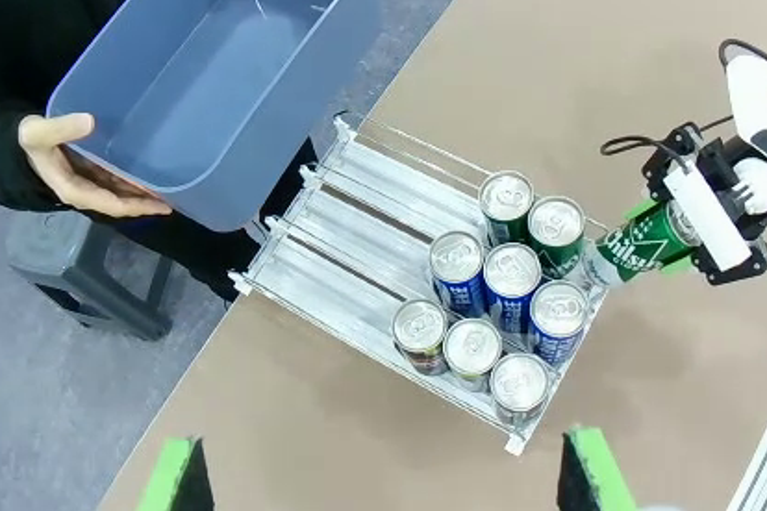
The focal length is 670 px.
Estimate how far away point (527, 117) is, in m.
0.800
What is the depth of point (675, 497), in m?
0.609
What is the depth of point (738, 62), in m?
0.409
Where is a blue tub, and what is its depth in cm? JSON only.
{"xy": [221, 62], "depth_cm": 61.3}
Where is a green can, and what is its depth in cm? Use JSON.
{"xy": [656, 234], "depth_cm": 54.9}
